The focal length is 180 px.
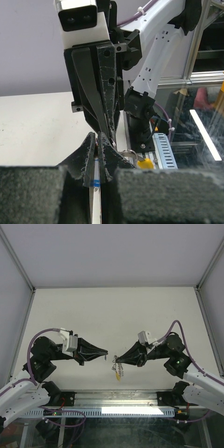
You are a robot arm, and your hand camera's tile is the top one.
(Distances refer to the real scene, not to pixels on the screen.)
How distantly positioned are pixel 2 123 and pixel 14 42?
0.330 m

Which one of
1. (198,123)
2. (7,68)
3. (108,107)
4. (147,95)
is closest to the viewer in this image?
(108,107)

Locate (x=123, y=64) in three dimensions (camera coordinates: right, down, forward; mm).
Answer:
(21, -88, 340)

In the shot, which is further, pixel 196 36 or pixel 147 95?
pixel 196 36

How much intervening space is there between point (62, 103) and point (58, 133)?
170mm

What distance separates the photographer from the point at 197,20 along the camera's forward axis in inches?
19.13

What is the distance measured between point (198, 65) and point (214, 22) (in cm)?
46.8

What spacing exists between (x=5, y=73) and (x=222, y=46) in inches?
94.24

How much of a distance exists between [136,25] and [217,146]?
1.375 ft

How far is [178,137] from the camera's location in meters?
0.584

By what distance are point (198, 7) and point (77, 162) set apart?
51.5 centimetres

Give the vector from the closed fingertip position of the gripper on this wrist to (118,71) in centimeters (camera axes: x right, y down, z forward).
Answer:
(2.0, -7.5, 10.3)

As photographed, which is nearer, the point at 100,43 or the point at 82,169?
the point at 82,169

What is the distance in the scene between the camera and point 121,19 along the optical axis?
676 mm

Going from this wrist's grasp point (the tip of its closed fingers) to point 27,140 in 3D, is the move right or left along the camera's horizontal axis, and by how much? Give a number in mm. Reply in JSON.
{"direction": "left", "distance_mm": 271}

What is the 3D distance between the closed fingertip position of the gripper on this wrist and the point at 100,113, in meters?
0.063

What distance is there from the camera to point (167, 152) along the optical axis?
1.783 ft

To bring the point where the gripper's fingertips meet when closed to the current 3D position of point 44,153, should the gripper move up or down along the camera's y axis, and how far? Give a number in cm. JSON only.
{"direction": "down", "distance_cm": 10.9}

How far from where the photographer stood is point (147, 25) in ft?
1.218

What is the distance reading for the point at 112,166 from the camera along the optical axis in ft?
0.259

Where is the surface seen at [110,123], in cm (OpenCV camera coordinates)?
(-0.3, 1.3, 20.8)

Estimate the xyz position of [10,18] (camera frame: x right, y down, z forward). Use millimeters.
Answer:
(-377, -350, 652)

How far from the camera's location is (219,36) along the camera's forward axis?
220.1cm

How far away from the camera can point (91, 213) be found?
2.73 inches

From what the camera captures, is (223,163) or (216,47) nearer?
(223,163)

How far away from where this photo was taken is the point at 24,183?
0.031m

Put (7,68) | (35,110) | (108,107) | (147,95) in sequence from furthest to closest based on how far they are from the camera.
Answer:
(7,68)
(35,110)
(147,95)
(108,107)
